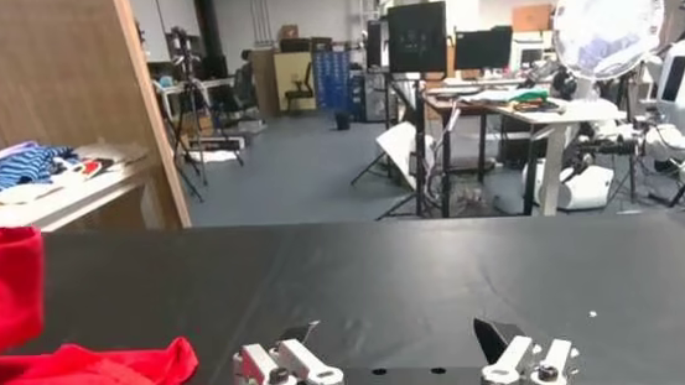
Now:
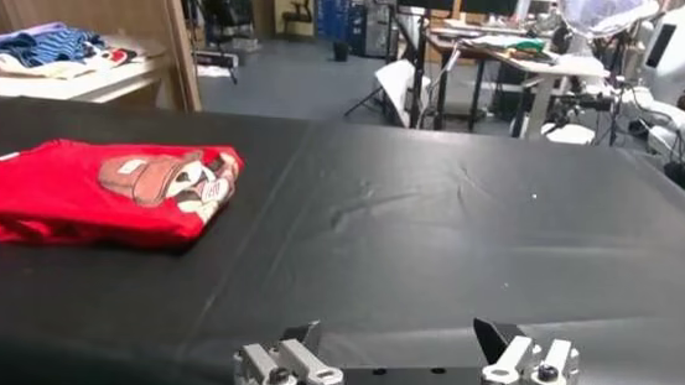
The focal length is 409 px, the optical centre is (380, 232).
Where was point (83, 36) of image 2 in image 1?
[52, 153]
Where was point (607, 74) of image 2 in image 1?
[624, 116]
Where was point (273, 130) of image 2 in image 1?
[243, 245]
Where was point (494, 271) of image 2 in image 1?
out of view
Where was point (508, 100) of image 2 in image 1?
[516, 148]
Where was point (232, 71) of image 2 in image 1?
[238, 153]
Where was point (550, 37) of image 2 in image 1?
[549, 82]
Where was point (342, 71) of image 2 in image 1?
[345, 139]
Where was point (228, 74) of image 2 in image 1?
[234, 157]
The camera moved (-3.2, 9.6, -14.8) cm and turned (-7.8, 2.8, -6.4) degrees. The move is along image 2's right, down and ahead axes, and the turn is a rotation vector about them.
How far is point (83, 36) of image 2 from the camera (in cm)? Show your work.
In image 1: (52, 153)
Lens distortion: small
Corrected for the turn = (52, 153) rotated by (7.8, -2.8, 6.4) degrees = (17, 47)
Parallax in x = 17 - 83 = -66 px
Pixels from centre = 17 - 380 = -363 px
Depth = (focal length * move right - pixels from centre * move ahead) / parallax = (409 * (-3.2) - (-363) * (-14.8)) / (-66) = (-1308.8 - 5372.4) / (-66) = -6681.2 / (-66) = 101.2 cm
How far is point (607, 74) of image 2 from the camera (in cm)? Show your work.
In image 1: (624, 116)
Lens distortion: small
Corrected for the turn = (624, 116) rotated by (7.8, -2.8, 6.4) degrees = (622, 85)
Parallax in x = 622 - 607 = 15 px
Pixels from centre = 622 - 380 = 242 px
Depth = (focal length * move right - pixels from centre * move ahead) / parallax = (409 * (-3.2) - 242 * (-14.8)) / 15 = (-1308.8 - (-3581.6)) / 15 = 2272.8 / 15 = 151.5 cm
